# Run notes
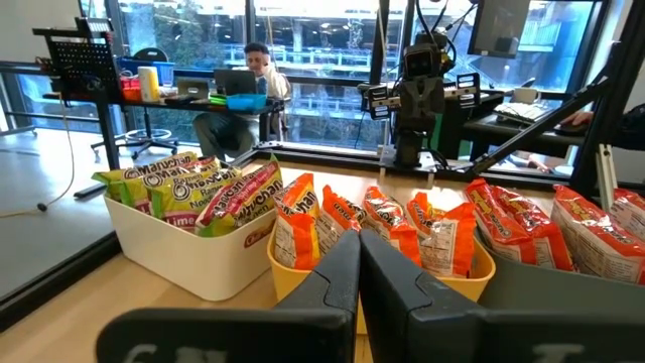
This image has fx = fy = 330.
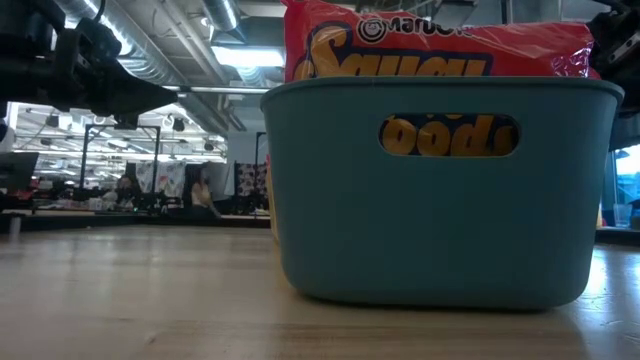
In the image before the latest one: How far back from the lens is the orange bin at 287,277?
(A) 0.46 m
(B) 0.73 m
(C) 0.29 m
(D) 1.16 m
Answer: (C) 0.29 m
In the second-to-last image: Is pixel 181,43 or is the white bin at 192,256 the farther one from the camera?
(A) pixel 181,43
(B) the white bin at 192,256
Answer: (A) pixel 181,43
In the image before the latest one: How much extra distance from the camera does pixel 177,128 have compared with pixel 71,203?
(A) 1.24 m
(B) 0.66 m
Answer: (A) 1.24 m
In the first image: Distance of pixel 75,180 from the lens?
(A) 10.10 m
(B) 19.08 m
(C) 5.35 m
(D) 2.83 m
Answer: (D) 2.83 m
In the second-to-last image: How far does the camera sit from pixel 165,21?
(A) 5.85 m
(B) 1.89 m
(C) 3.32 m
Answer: (C) 3.32 m
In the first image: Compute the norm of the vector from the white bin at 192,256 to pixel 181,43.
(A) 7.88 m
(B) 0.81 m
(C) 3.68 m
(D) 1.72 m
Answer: (C) 3.68 m
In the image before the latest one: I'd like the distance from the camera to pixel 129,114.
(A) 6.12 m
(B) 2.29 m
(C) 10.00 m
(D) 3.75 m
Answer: (D) 3.75 m
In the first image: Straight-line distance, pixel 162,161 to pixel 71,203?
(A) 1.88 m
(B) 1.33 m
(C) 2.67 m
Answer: (C) 2.67 m
